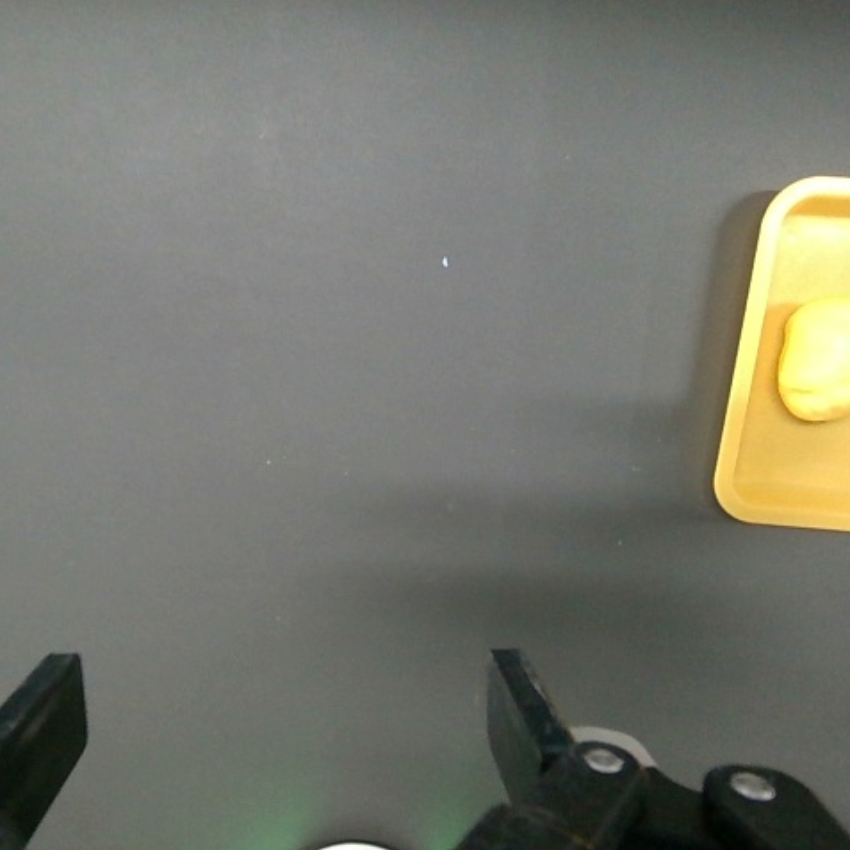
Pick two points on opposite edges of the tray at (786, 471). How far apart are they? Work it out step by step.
True size ≈ 26.3 cm
Edge pixels: (805, 180), (805, 526)
Size in the image = 526 - 180 = 346 px
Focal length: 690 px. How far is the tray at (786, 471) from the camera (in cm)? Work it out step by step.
Depth = focal length · true size / size in the image = 690 · 26.3 / 346 = 52.4 cm
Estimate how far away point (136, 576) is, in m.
0.62
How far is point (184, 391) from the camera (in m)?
0.59
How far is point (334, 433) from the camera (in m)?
0.59
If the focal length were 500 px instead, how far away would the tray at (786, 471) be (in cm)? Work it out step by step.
Depth = focal length · true size / size in the image = 500 · 26.3 / 346 = 38.0 cm
